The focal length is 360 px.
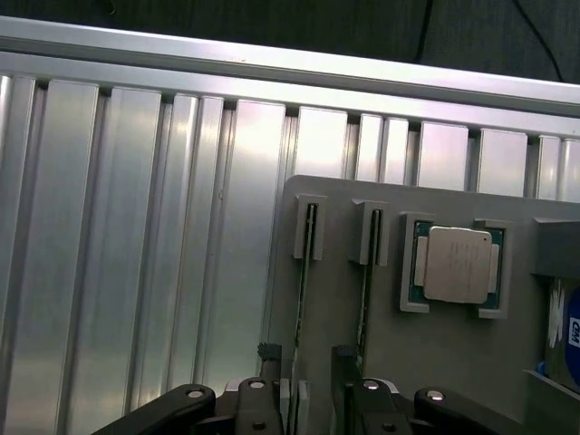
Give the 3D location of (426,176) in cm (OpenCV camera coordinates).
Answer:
(8.7, -2.9, 22.6)

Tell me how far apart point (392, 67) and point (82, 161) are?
206mm

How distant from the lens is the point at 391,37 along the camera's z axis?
43.06 inches

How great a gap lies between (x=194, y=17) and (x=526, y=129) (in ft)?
3.611

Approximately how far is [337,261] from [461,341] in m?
0.091

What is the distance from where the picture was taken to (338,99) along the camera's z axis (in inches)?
8.98

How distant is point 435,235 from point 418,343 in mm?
67

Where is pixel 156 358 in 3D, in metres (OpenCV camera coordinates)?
(-0.082, 0.084, 0.218)

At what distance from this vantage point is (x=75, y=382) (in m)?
0.216

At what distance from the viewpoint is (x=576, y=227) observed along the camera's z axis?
0.192m

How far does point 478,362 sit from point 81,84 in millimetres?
301

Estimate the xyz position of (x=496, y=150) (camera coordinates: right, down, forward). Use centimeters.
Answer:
(13.4, -4.6, 22.9)

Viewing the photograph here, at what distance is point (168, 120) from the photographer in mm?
225

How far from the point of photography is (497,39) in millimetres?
1115

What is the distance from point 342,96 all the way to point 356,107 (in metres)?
0.012

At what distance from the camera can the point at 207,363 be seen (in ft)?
0.715

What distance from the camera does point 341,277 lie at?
8.51 inches

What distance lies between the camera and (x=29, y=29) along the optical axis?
0.220m
